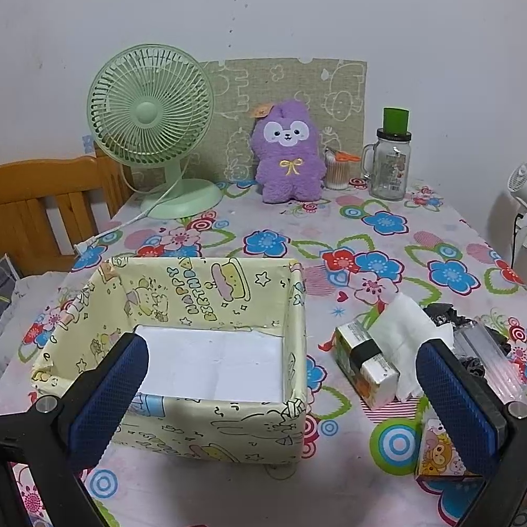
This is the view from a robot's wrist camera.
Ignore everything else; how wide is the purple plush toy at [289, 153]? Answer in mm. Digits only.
130
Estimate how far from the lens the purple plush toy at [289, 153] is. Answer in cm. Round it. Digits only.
61
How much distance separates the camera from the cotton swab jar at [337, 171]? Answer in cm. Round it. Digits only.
67
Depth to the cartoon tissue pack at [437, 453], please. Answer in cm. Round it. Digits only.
19
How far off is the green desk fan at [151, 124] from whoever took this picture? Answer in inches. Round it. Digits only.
18
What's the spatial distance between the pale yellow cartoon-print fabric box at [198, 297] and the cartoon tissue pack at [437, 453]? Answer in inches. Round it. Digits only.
10
